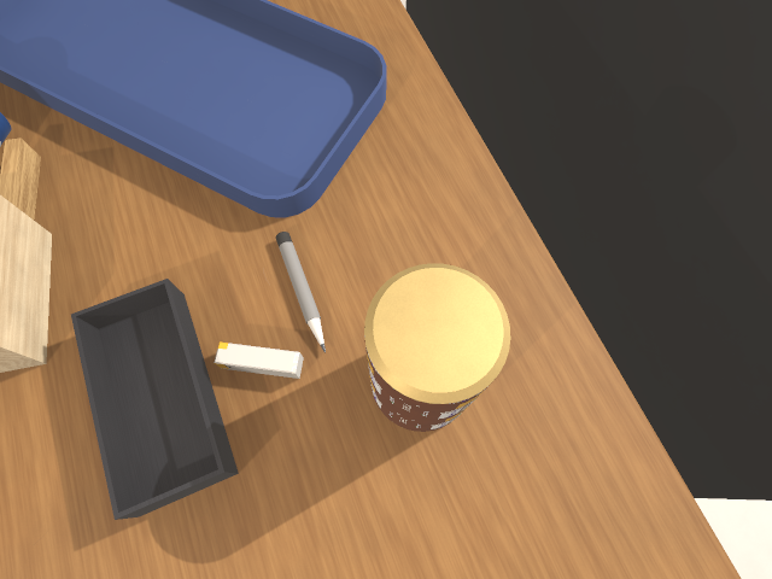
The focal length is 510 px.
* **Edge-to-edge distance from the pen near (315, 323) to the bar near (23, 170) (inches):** 7.3
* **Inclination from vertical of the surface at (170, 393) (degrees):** 90
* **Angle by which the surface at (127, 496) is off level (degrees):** 90
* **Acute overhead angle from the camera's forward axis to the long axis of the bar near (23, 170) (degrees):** 9
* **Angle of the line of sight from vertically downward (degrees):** 21
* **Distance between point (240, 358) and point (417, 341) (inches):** 5.9
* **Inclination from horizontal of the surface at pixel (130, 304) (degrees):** 90
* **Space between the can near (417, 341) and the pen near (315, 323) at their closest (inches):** 1.3
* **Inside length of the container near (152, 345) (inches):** 4.9
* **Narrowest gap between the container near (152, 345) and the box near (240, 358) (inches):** 0.4
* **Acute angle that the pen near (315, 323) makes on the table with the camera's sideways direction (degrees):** 68
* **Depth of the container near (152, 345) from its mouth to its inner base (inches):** 1.1
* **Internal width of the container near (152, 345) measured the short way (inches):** 2.3
